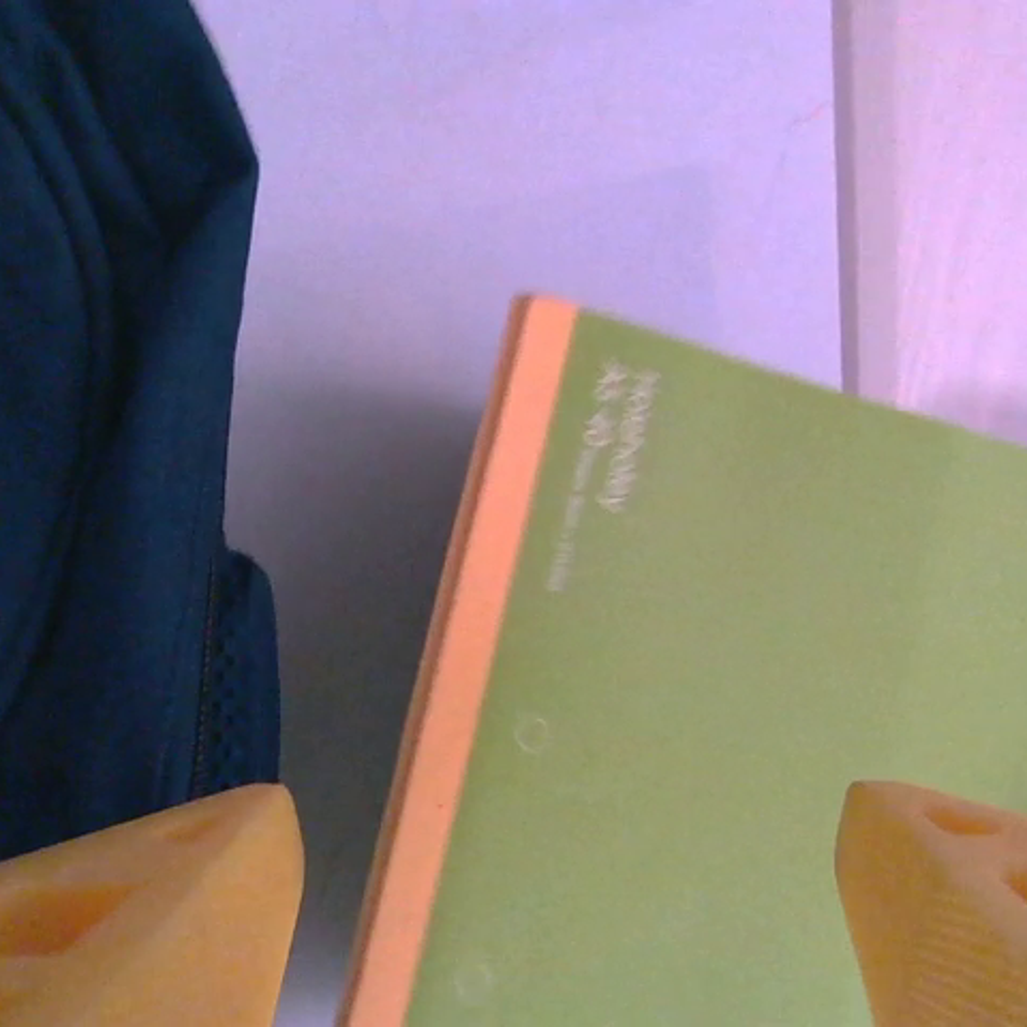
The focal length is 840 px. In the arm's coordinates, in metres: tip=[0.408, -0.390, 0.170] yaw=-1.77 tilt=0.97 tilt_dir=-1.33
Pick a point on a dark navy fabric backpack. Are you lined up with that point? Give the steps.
Dark navy fabric backpack: pixel (75, 664)
Spot straight below the gripper: (199, 699)
Gap right in the picture ~ -0.014 m
Gap up in the picture ~ 0.007 m
Picture right, in the arm's axes = (cos(yaw), sin(yaw)) = (cos(-1.77), sin(-1.77)) = (-0.198, -0.980)
Picture up, in the arm's axes = (-sin(yaw), cos(yaw)) = (0.980, -0.198)
Move = gap right * picture right + gap up * picture up = -0.014 * (-0.198, -0.980) + 0.007 * (0.980, -0.198) = (0.010, 0.012) m
New position = tip + move = (0.408, -0.390) + (0.010, 0.012) = (0.418, -0.378) m
Distance to move = sqrt(0.010**2 + 0.012**2) = 0.016 m
Lined up (within 0.02 m)? 0.016 < 0.02, so yes
